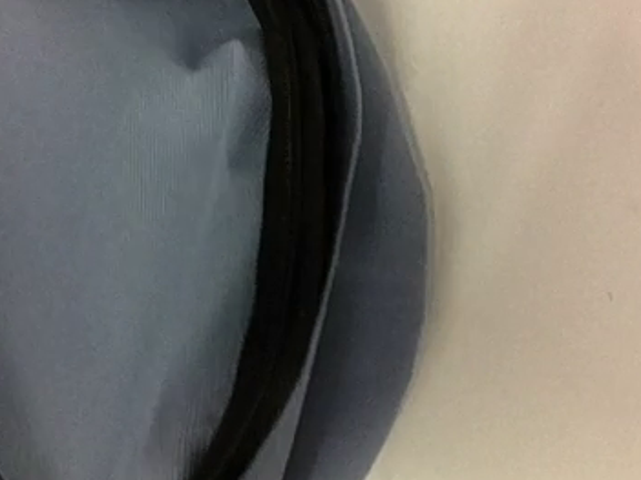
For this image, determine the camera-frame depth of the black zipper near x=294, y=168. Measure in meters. 0.16 m
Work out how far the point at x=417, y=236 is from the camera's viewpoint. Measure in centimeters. 17 cm
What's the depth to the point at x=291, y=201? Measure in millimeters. 162 mm
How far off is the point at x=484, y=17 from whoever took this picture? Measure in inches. 7 in
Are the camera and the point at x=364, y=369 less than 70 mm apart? no
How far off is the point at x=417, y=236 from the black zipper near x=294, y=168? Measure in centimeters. 4 cm
